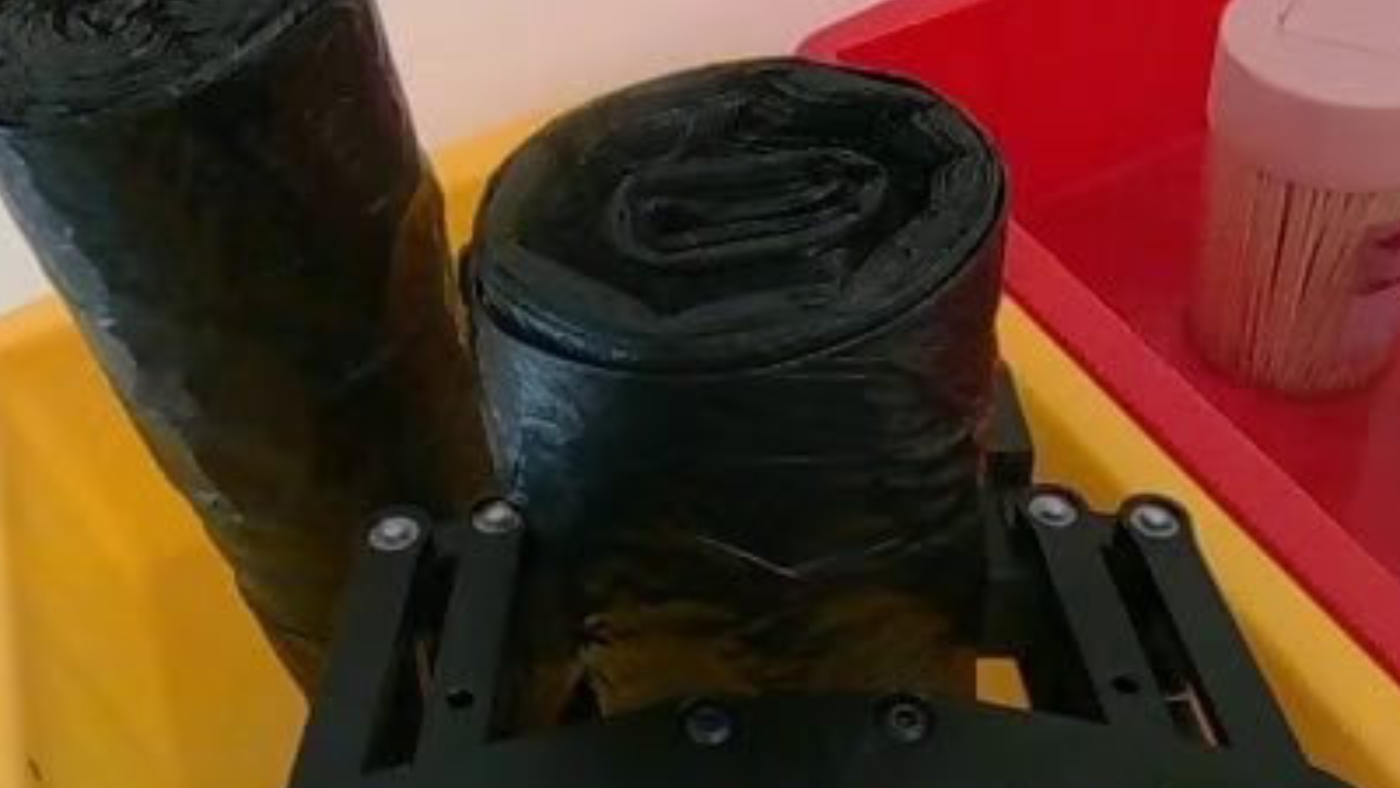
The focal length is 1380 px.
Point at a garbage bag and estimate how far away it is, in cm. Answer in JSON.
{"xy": [736, 313], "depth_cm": 12.5}
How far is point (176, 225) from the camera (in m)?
0.143
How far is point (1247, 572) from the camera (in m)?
0.185
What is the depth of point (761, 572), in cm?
13.8
